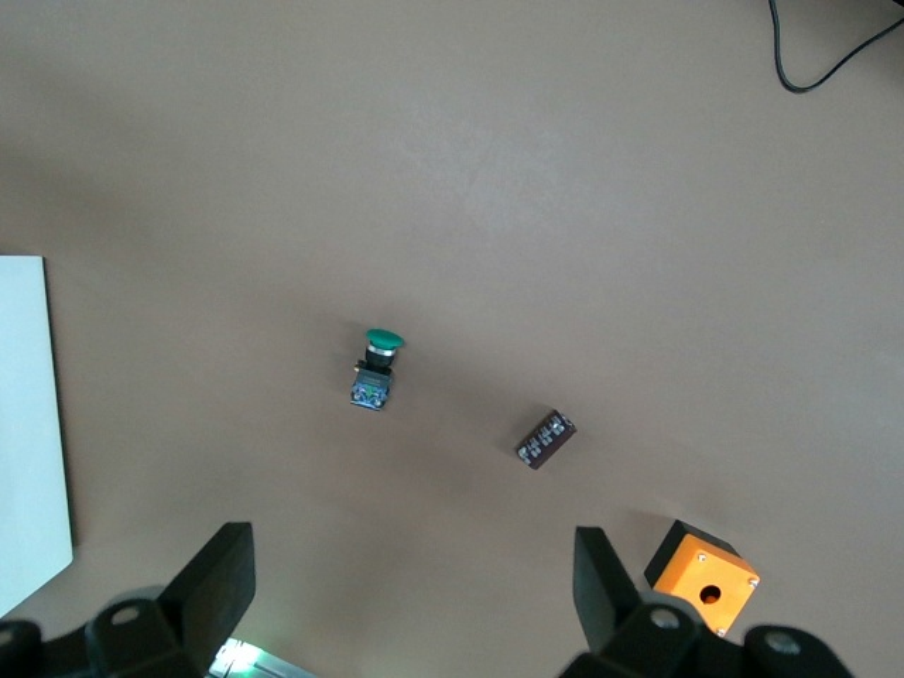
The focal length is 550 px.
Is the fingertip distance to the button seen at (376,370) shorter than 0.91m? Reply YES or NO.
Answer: YES
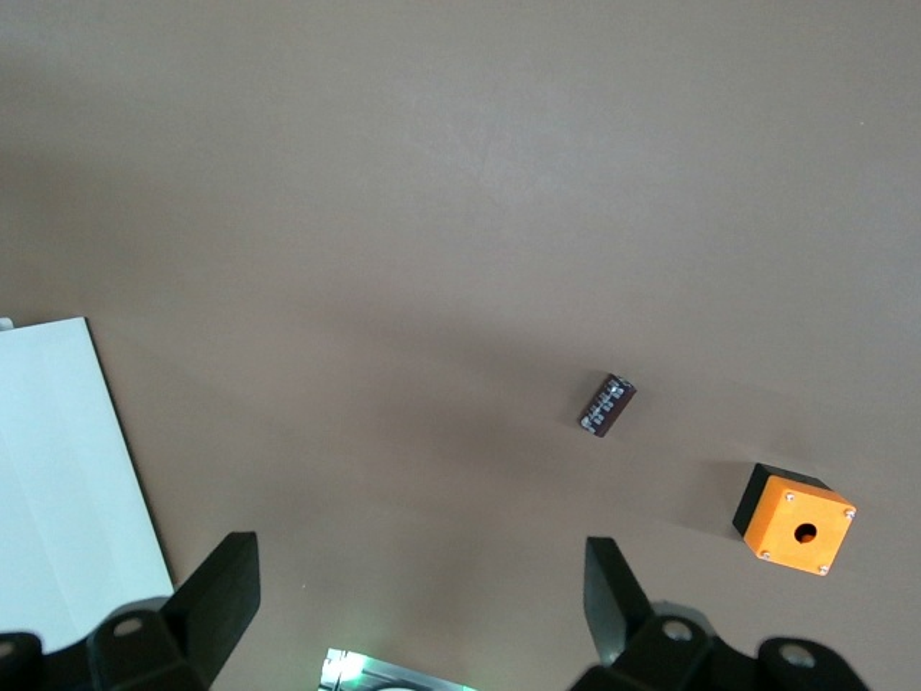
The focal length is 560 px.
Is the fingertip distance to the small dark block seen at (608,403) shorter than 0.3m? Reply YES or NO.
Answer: NO
